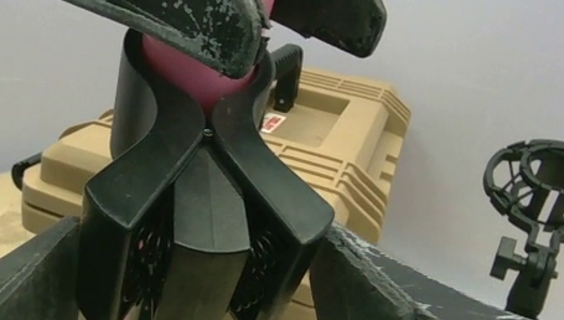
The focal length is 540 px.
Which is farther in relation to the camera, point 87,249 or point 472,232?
point 472,232

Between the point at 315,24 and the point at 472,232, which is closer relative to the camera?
the point at 315,24

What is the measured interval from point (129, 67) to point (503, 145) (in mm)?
588

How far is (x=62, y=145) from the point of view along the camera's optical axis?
35.1cm

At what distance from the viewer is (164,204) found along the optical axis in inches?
4.23

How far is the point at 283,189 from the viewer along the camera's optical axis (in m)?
0.115

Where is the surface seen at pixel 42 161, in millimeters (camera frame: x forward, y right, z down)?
(349, -163, 1)

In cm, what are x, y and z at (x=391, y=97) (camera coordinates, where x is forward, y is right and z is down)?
(62.0, 11.7, -6.9)

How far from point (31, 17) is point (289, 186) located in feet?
2.480

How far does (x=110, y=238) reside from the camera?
100 millimetres

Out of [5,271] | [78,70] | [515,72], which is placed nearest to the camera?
[5,271]

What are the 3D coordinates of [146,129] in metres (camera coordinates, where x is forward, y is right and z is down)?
(0.129, -0.033, -0.007)

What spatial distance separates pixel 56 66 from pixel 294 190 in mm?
783

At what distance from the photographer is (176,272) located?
0.339 ft

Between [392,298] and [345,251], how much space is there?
0.020m

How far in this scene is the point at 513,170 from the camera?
1.494ft

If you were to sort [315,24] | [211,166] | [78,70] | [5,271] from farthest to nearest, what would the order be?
[78,70]
[315,24]
[211,166]
[5,271]

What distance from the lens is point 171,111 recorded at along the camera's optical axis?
0.123 meters

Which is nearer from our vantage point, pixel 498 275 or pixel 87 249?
pixel 87 249

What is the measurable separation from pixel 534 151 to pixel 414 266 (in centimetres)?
34.3

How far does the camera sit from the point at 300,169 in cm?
38.3

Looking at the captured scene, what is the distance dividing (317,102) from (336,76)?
3.33 inches

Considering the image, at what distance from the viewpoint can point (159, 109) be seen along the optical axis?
0.123m
